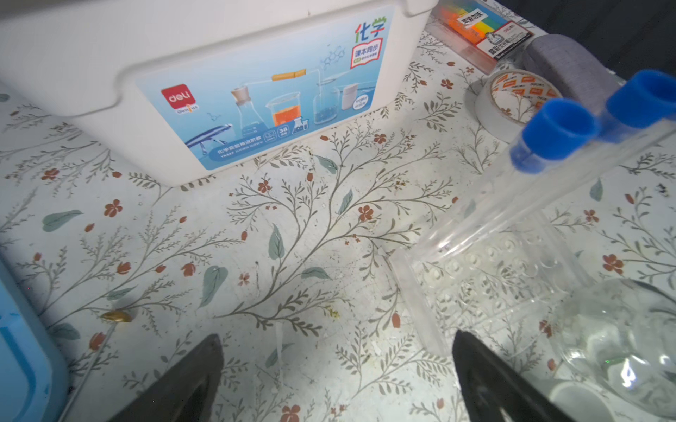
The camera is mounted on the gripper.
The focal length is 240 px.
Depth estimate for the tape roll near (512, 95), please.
31 centimetres

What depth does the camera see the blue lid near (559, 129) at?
7 centimetres

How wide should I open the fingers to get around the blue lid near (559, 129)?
2 centimetres

